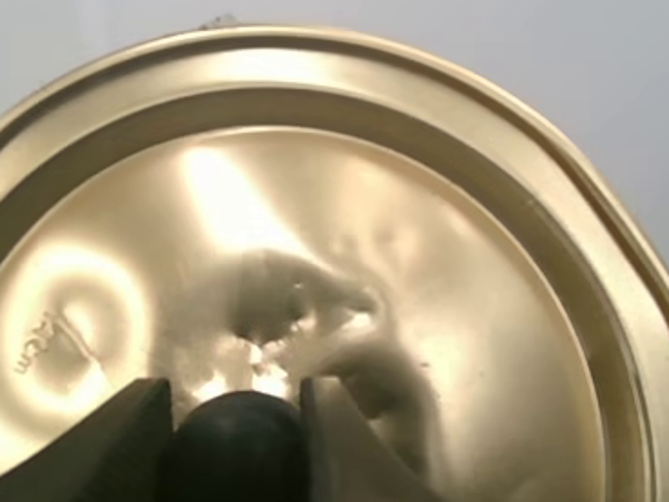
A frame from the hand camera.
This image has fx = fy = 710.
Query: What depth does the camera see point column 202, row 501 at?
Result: 0.121 m.
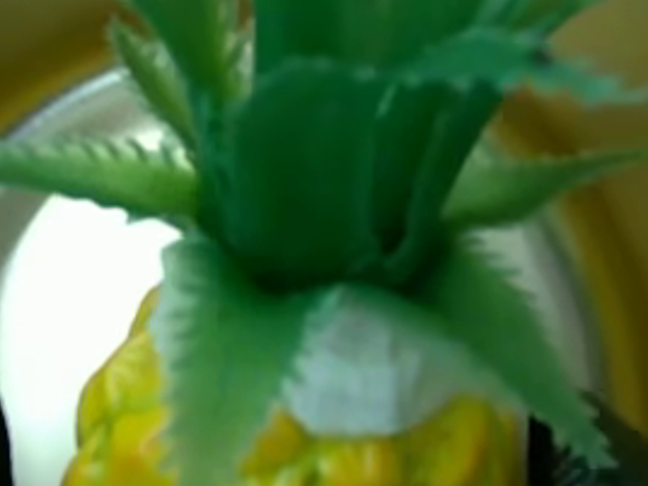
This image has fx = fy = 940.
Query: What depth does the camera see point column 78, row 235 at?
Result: 0.161 m.
